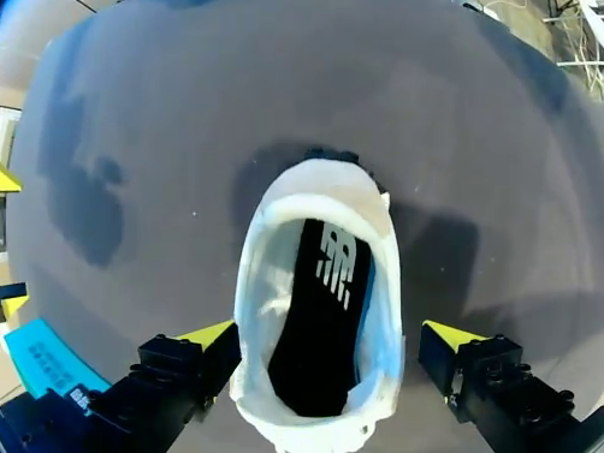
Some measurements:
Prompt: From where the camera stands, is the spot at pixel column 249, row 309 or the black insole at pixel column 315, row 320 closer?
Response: The spot at pixel column 249, row 309, it seems.

